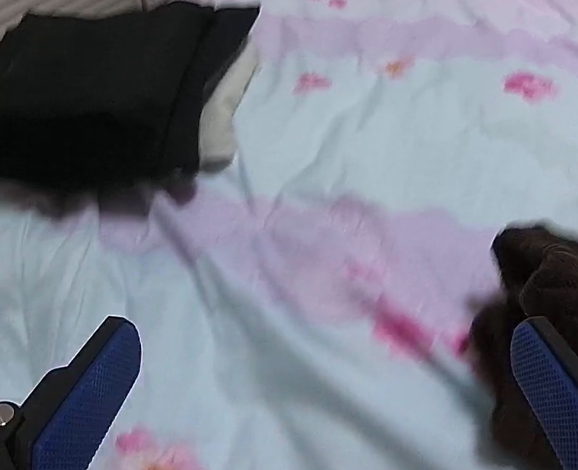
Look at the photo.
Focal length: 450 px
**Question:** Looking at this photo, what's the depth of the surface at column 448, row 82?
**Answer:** 45.6 centimetres

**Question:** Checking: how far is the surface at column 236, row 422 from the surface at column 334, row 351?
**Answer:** 7.4 centimetres

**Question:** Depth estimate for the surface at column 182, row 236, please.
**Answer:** 34.6 centimetres

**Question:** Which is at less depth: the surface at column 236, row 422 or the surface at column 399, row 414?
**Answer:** the surface at column 399, row 414

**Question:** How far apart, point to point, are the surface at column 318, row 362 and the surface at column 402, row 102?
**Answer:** 30.9 centimetres

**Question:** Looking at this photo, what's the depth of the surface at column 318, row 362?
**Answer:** 24.6 centimetres

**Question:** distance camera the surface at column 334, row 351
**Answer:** 25.2 centimetres

